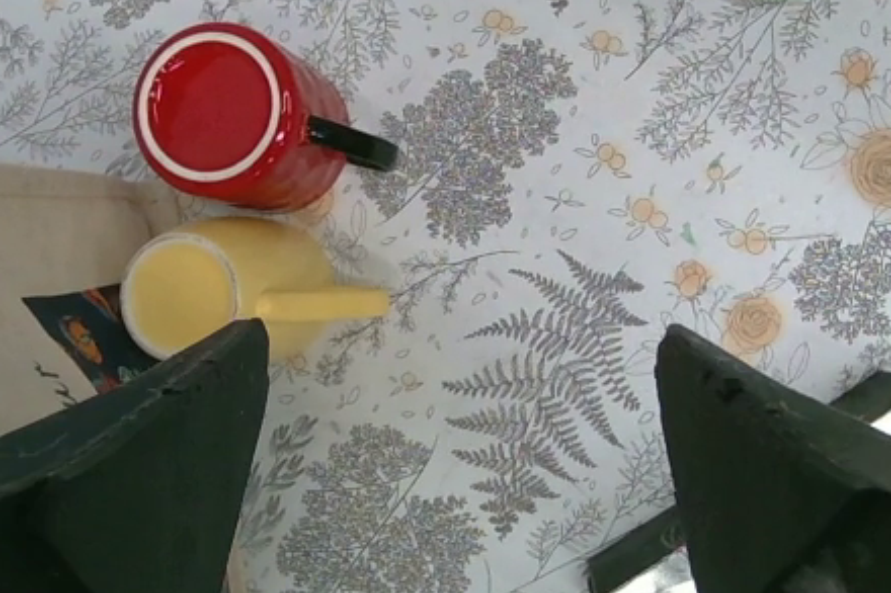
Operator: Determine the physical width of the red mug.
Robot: 7.5 centimeters
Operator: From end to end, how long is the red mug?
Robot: 11.0 centimeters
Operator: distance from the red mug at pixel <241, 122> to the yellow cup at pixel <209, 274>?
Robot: 7.2 centimeters
